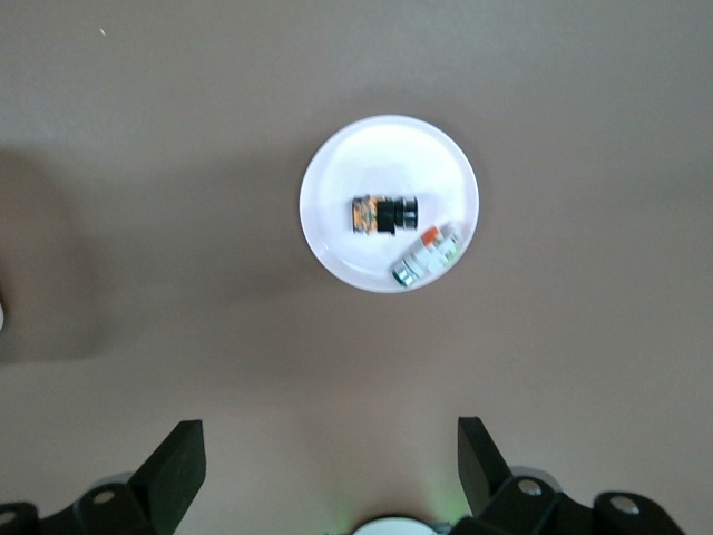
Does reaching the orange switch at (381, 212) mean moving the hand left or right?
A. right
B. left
A. right
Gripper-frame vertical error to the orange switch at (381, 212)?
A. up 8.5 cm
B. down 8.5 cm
A. up 8.5 cm
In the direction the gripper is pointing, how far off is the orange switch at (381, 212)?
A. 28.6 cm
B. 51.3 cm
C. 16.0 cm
A. 28.6 cm
